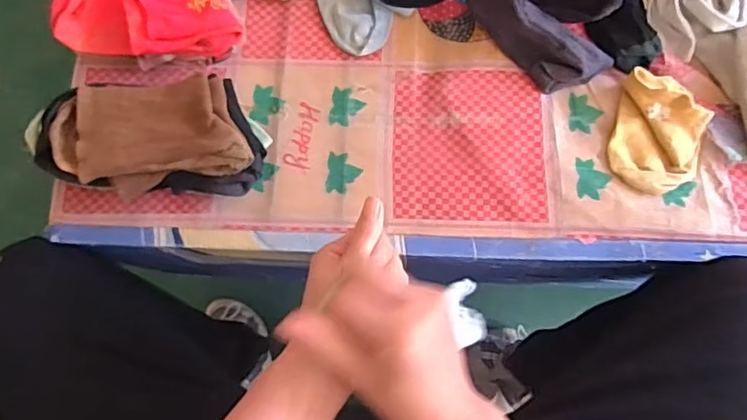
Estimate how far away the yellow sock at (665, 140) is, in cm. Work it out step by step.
Endpoints: (672, 77), (640, 193)
Actual span ~ 11.2 cm
Apparent span = sqrt((672 - 640)**2 + (193 - 77)**2) = 120 px
Focal length ~ 580 px
Depth = focal length * actual span / apparent span = 580 * 11.2 / 120 = 54.1 cm
